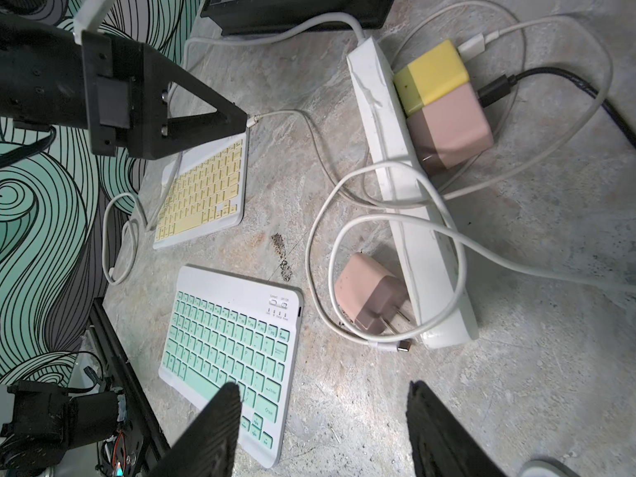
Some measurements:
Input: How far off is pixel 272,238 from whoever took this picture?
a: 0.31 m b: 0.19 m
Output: a
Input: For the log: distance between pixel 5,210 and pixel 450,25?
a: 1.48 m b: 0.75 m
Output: b
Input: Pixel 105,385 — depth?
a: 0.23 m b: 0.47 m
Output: b
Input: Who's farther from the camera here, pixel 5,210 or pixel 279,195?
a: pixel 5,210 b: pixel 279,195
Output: a
